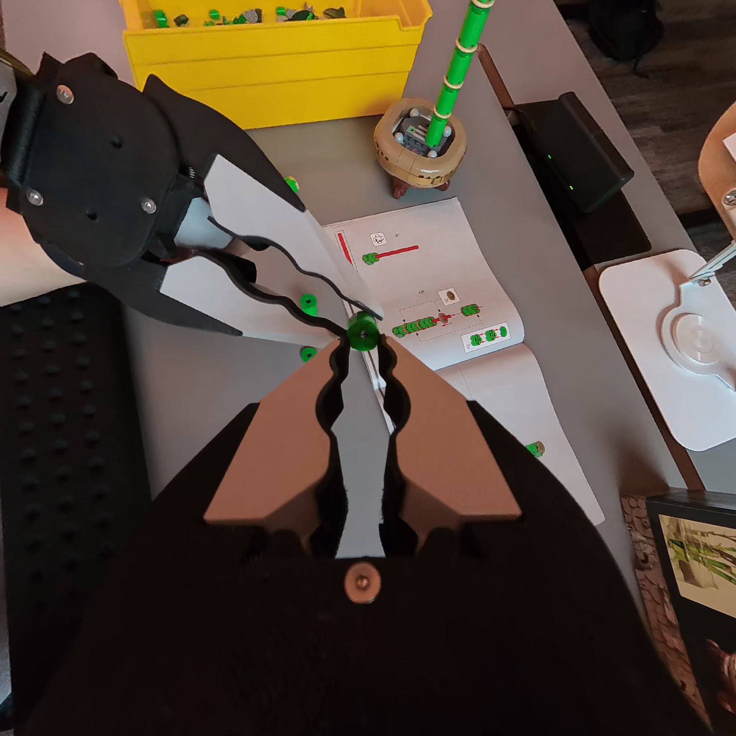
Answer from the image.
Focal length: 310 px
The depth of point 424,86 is 41.6cm.
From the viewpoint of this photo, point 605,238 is 39.2cm away.
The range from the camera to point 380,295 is 33.4cm.
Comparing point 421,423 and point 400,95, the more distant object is point 400,95.
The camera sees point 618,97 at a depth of 153.8cm.
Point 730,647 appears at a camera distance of 23.1cm.
